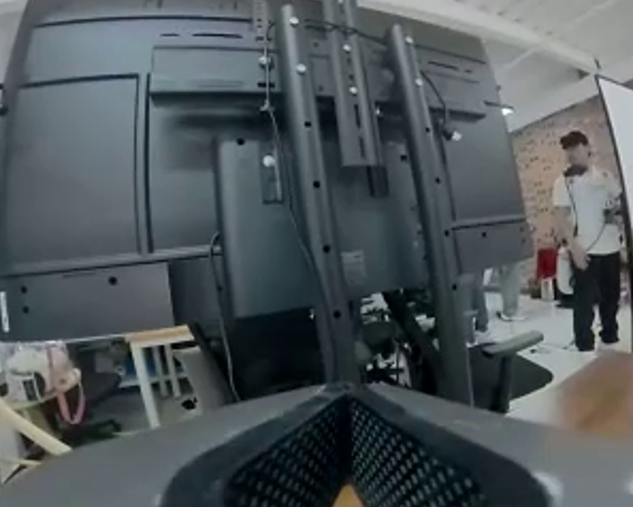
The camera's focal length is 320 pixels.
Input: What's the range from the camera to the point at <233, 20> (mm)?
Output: 551
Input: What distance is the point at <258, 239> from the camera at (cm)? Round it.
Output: 51
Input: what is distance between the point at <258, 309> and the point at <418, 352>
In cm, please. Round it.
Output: 93
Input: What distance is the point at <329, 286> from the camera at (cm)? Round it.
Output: 43
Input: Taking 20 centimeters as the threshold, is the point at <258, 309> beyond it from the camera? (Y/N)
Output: Y.
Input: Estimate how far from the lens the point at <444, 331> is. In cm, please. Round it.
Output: 50
